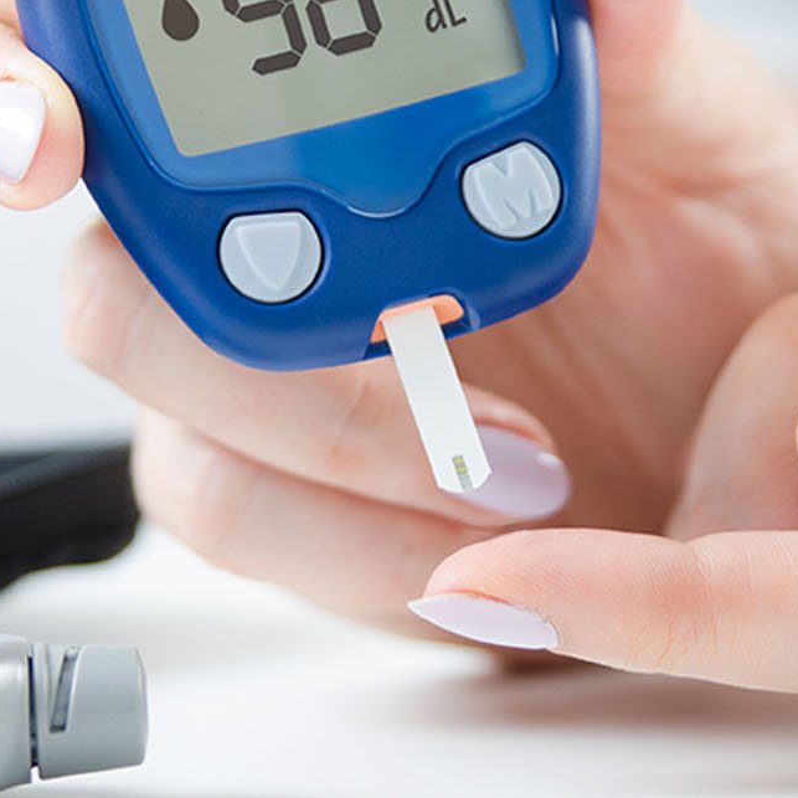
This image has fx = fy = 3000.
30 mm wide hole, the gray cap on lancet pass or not Yep
